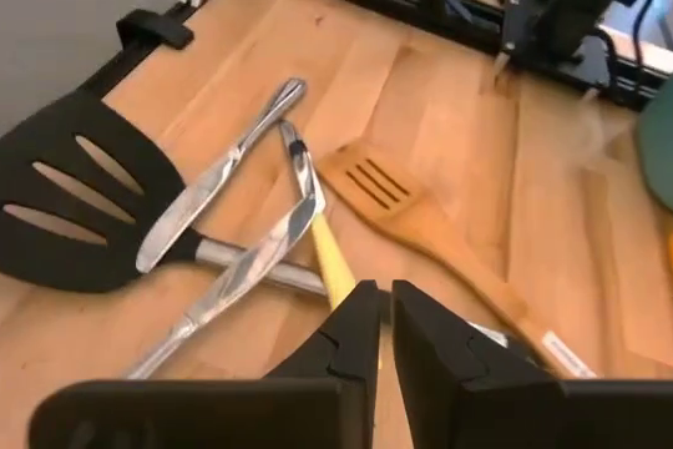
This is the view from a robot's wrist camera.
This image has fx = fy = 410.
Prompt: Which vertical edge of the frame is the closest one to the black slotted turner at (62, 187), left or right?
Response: Left

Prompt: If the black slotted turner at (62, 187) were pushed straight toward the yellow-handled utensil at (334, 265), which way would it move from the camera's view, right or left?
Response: Right

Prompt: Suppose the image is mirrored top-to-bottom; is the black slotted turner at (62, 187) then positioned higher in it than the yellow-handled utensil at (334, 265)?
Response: No

